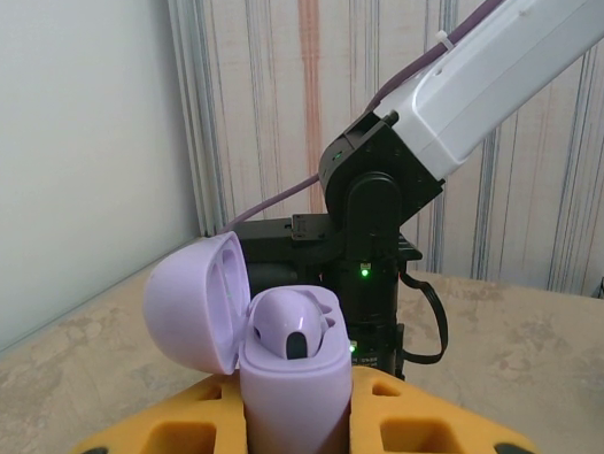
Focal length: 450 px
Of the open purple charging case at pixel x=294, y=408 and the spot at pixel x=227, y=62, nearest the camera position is the open purple charging case at pixel x=294, y=408.
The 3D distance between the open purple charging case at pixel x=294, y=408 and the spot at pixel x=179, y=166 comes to 950 mm.
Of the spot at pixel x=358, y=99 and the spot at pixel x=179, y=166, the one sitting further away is the spot at pixel x=179, y=166.
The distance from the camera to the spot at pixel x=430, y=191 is 283 mm.
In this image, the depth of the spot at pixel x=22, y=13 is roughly 632 mm.
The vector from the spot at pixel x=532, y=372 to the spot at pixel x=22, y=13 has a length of 821 mm.
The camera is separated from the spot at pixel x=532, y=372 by 497 mm.
